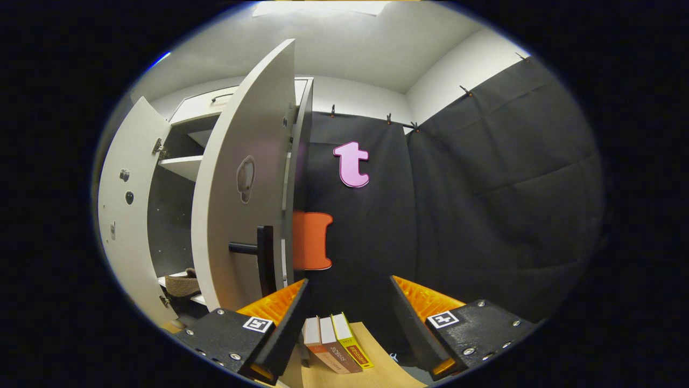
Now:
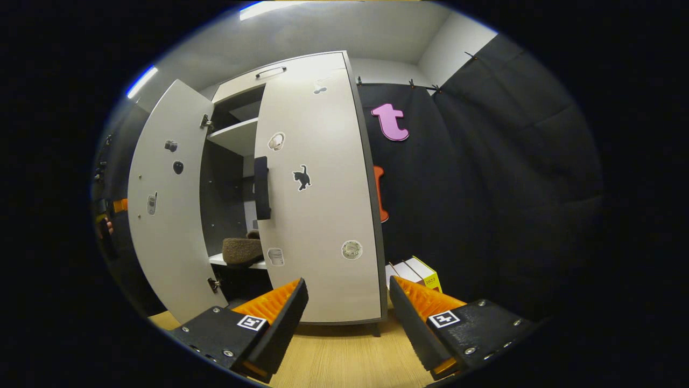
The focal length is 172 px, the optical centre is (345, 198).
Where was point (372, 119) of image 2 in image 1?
[332, 160]
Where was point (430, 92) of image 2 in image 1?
[406, 131]
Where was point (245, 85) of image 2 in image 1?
[202, 108]
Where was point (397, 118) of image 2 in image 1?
[360, 161]
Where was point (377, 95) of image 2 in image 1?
[346, 130]
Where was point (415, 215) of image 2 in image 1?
[360, 267]
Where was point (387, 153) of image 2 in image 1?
[340, 200]
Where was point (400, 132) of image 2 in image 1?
[359, 177]
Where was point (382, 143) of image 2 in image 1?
[337, 188]
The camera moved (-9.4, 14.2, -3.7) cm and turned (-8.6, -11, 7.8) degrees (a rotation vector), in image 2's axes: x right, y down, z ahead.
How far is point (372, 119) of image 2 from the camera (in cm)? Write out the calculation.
Same point in image 1: (332, 160)
Lens distortion: too large to triangulate
Depth by eye ≈ 87.4 cm
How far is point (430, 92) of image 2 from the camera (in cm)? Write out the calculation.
Same point in image 1: (406, 131)
Lens distortion: too large to triangulate
Depth by eye ≈ 93.9 cm
